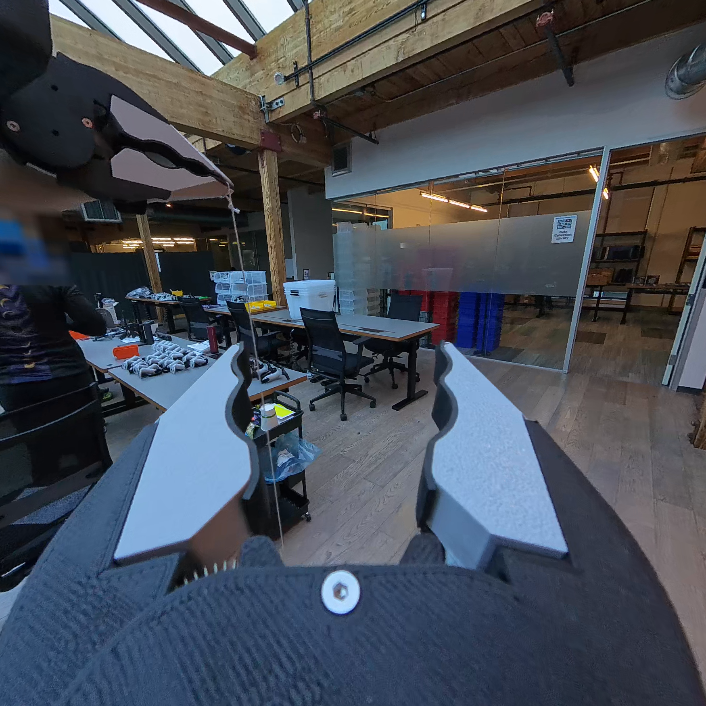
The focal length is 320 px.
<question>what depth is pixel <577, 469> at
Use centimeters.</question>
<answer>about 7.5 cm</answer>
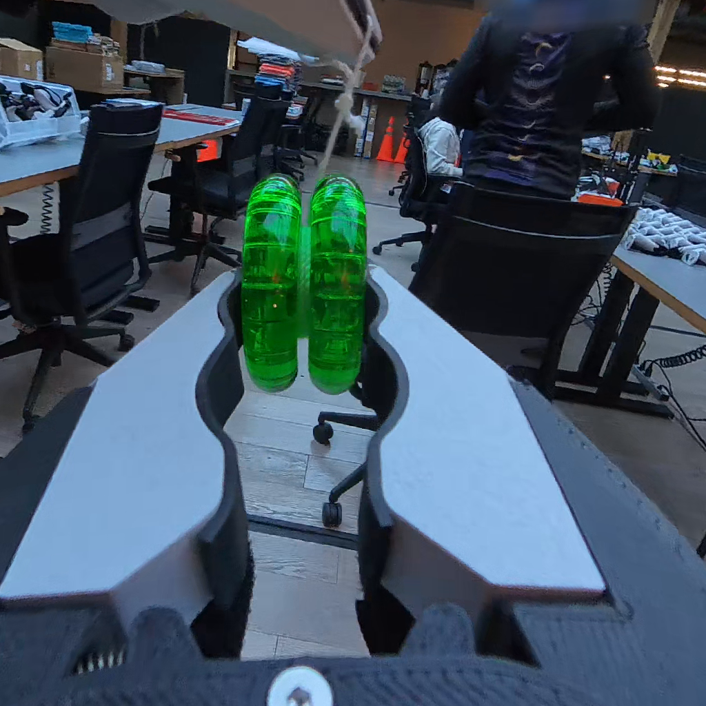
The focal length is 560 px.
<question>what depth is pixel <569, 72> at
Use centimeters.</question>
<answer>about 153.2 cm</answer>
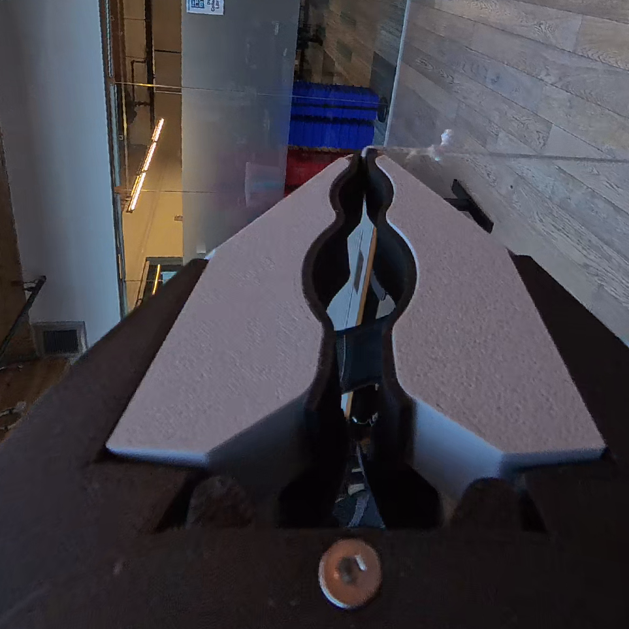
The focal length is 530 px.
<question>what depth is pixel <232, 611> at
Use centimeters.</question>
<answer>about 5.6 cm</answer>
